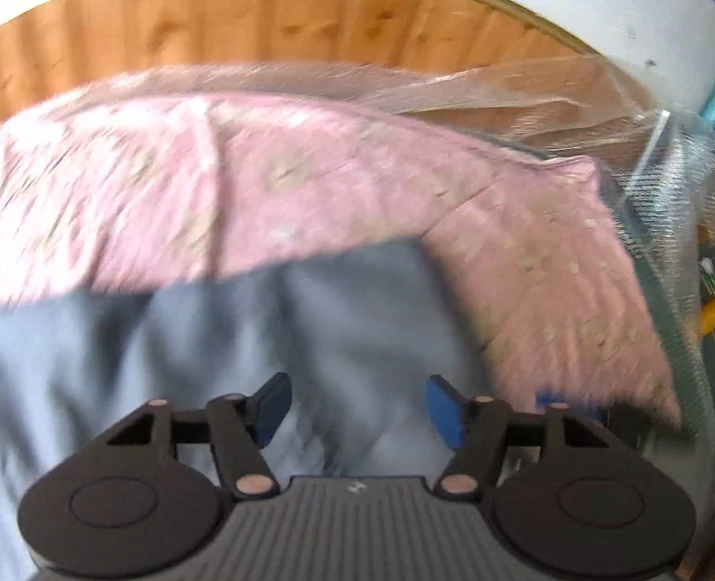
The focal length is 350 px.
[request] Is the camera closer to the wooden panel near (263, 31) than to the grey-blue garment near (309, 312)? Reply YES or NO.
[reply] NO
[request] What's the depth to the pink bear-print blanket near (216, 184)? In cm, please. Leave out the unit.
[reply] 26.5
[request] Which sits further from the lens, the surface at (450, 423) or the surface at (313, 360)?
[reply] surface at (313, 360)
